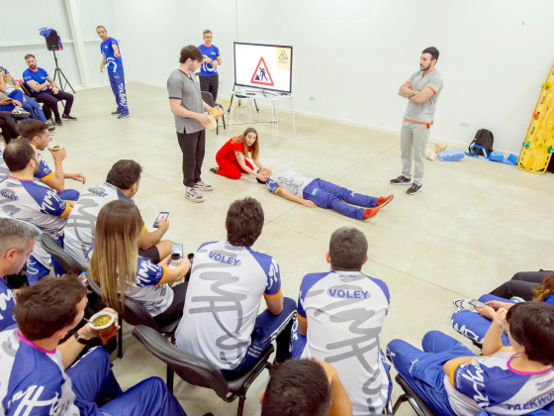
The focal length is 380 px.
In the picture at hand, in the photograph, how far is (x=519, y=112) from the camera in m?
5.54

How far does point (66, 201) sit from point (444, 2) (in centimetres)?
573

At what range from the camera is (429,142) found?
6.32 metres

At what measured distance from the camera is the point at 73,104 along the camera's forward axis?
8.09 metres

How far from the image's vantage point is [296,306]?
7.08 feet

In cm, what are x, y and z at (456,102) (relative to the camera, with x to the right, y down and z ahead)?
(278, -164, 598)

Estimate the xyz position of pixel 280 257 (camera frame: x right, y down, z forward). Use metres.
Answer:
(0.03, 0.43, 3.34)

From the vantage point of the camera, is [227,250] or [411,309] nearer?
[227,250]

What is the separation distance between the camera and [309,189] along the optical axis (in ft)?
13.6

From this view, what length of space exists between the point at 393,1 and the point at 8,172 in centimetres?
585

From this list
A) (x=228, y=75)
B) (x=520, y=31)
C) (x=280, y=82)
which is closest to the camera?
(x=520, y=31)

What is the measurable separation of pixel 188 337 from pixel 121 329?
1.01 metres

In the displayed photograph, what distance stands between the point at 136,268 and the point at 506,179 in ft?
16.2

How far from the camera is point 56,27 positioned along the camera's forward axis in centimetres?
879

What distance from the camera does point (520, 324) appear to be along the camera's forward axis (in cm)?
141

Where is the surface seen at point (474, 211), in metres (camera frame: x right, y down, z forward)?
(2.17, 0.04, 4.25)

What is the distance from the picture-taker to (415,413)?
2.11 m

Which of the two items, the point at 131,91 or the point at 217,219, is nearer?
the point at 217,219

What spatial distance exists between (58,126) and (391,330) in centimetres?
660

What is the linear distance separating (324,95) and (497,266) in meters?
4.83

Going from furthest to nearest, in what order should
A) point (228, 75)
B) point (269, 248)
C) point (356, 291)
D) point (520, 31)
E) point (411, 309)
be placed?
point (228, 75), point (520, 31), point (269, 248), point (411, 309), point (356, 291)

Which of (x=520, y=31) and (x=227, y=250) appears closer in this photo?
(x=227, y=250)

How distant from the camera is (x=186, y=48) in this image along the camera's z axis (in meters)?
3.66
